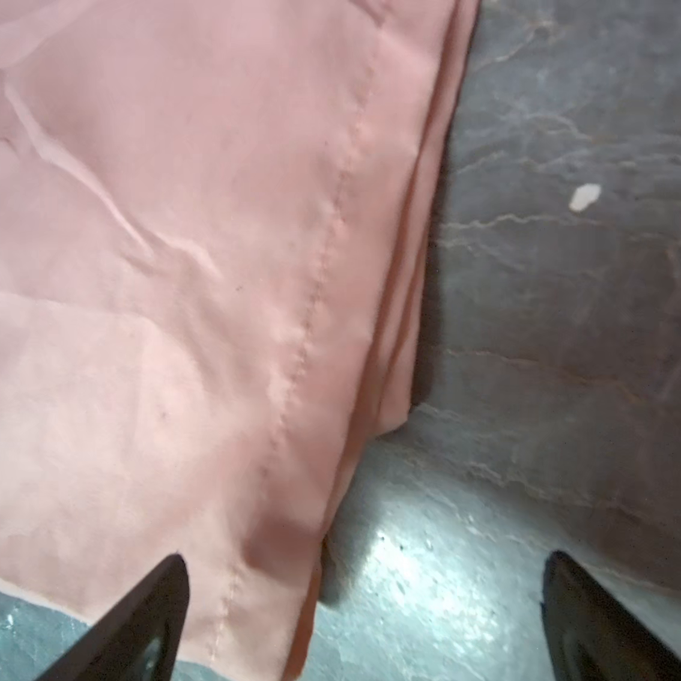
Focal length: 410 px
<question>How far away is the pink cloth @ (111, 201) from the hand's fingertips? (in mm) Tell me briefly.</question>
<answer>roughly 121 mm</answer>
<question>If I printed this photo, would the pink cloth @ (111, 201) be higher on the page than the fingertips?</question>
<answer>yes</answer>
